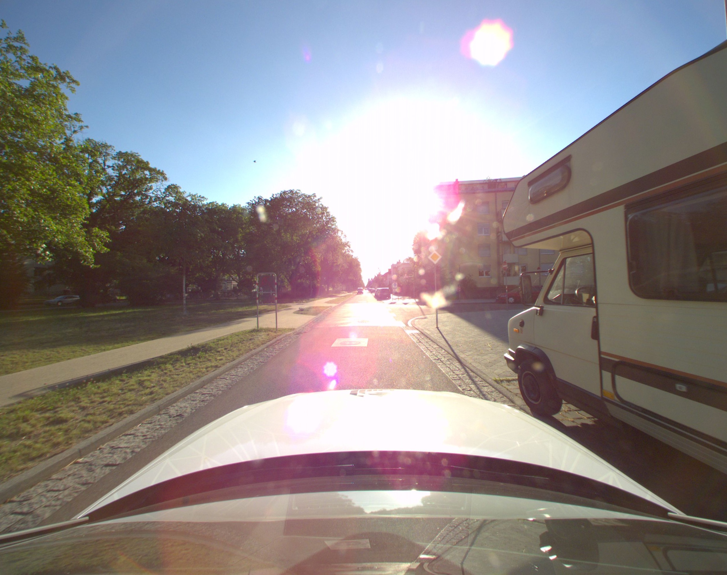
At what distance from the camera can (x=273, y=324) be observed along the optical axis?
40.9 feet

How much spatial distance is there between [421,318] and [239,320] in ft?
30.5

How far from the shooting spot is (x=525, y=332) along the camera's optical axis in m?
3.43

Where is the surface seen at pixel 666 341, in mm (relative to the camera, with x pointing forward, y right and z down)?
(1707, 1868, 346)

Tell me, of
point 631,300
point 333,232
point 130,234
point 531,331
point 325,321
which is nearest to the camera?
point 631,300

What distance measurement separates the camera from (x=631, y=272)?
2.00 meters

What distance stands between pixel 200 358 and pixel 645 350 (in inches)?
292

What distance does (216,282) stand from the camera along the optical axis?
5134 centimetres

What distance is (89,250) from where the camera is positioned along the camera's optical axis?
2154 cm

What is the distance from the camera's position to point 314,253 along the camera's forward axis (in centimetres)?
3186

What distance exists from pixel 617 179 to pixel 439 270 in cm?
3294

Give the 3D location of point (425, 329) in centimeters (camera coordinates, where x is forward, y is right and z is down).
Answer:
(1031, 214, 164)

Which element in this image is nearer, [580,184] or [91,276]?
[580,184]

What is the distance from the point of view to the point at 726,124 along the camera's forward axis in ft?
4.56

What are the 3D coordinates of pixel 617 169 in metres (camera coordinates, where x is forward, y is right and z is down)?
(1.97, 1.81, -0.83)

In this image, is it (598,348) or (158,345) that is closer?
(598,348)

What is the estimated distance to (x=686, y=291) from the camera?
171 cm

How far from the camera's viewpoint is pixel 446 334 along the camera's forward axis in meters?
9.11

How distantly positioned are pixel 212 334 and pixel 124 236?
4239cm

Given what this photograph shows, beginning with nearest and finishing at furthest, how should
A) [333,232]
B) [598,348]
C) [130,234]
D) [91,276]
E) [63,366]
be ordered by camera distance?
[598,348]
[63,366]
[91,276]
[333,232]
[130,234]

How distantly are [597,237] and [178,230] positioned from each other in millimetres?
16810

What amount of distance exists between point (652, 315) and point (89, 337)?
11.9 m
